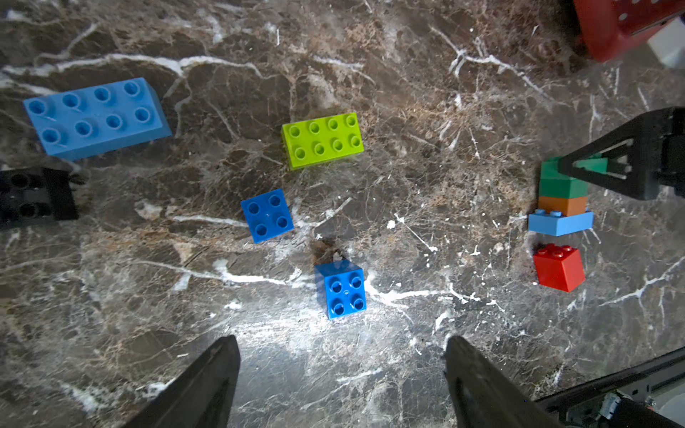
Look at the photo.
length estimate for the lime green oblong brick near column 319, row 140:
64 millimeters
point-to-point distance the light blue brick near column 91, row 121–the lime green oblong brick near column 319, row 140:
146 millimeters
farther from lens, the orange brick near column 572, row 207 or the lime green oblong brick near column 319, row 140:
The orange brick
